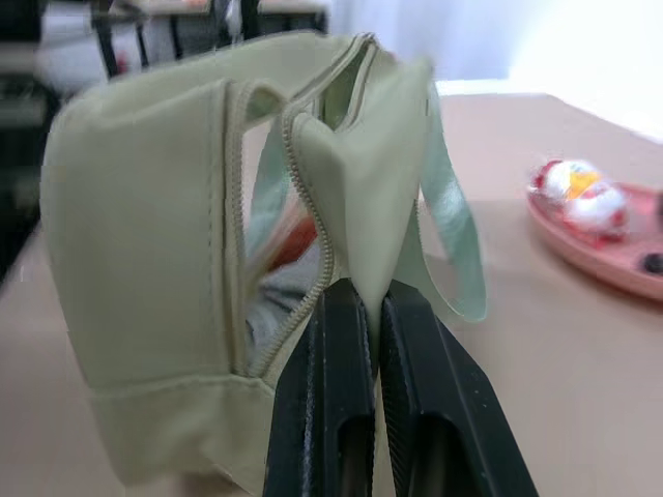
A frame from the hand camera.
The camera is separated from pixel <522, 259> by 315 mm.
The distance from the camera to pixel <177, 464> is 123 mm.
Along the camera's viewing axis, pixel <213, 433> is 117 mm out.
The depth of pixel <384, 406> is 74 mm.
